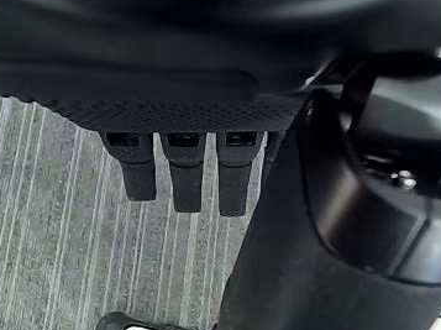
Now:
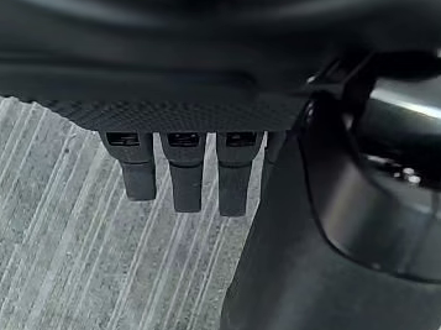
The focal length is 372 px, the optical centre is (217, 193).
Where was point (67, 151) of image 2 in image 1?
out of view
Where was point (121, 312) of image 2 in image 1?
[56, 304]
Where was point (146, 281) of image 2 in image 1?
[75, 268]
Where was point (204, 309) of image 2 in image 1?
[141, 283]
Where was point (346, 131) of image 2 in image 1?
on the gripper
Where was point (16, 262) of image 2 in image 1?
out of view
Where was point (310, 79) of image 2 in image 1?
on the gripper
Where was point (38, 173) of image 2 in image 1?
out of view
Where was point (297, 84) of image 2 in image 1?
on the gripper
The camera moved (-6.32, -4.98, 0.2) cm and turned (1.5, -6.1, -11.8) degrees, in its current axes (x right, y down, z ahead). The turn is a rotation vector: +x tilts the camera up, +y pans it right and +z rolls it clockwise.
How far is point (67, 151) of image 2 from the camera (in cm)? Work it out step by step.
Same point in image 1: out of view, so can't triangulate
Depth ≈ 60.0 cm
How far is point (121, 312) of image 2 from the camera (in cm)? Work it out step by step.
Same point in image 1: (56, 304)
Lens distortion: small
Corrected for the turn = (56, 304) rotated by (-1.5, 6.1, 11.8) degrees = (81, 280)
Shift in x = 81 − 121 = -40 px
Pixels from centre = 81 − 217 = -136 px
Depth = (focal length × move right − pixels from centre × move ahead) / shift = (372 × (-6.32) − (-136) × 0.2) / (-40) = (-2351.04 − (-27.2)) / (-40) = -2323.84 / (-40) = 58.1 cm
